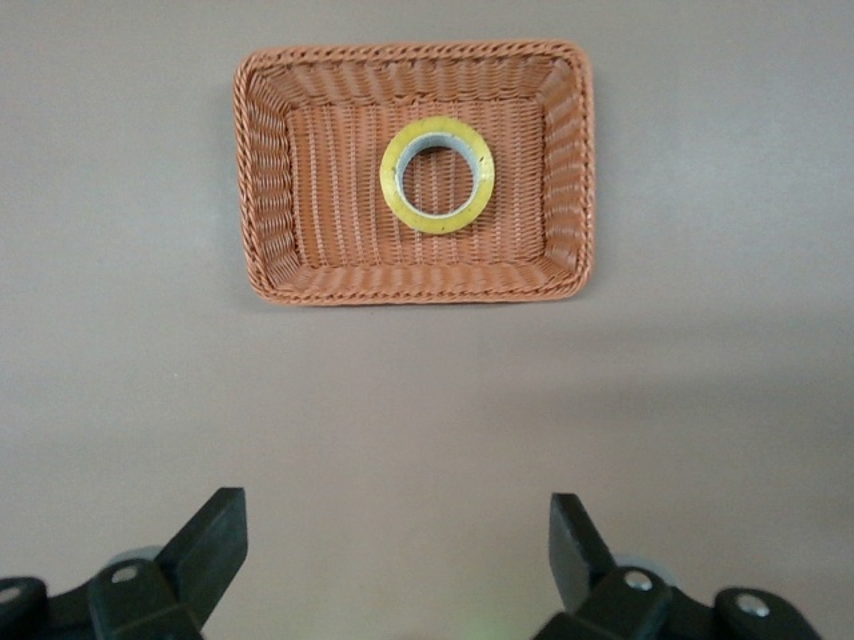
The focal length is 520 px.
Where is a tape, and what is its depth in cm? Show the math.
Pixel: (434, 132)
Endpoints: (396, 216), (478, 134)
Apparent size = √((478 - 396)² + (216 - 134)²) = 116 px
Actual size ≈ 11.2 cm
Distance = focal length × actual size / apparent size = 520 × 11.2 / 116 = 50.2 cm
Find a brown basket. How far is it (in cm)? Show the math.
Pixel: (318, 110)
Endpoints: (239, 177), (593, 169)
Apparent size = √((593 - 239)² + (177 - 169)²) = 354 px
Actual size ≈ 34.2 cm
Distance = focal length × actual size / apparent size = 520 × 34.2 / 354 = 50.2 cm
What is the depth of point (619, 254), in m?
0.568
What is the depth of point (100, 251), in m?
0.572
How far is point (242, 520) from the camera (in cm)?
14.7
